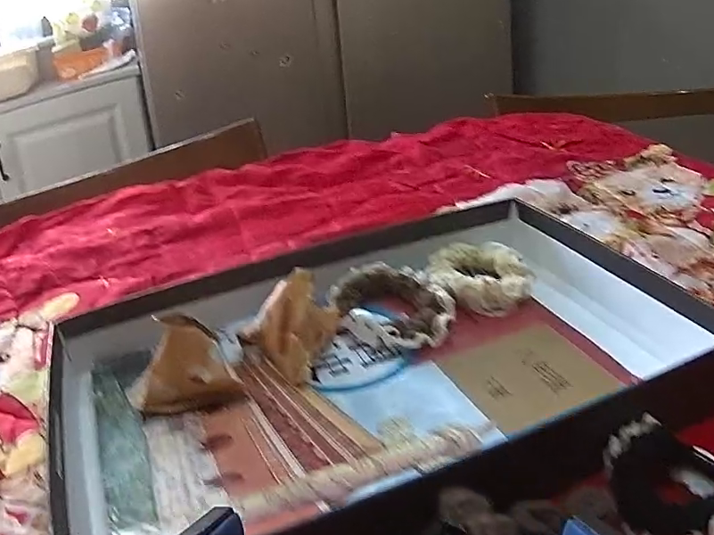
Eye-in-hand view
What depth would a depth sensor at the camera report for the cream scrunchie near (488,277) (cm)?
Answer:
38.0 centimeters
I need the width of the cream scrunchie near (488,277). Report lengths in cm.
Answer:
6.3 centimeters
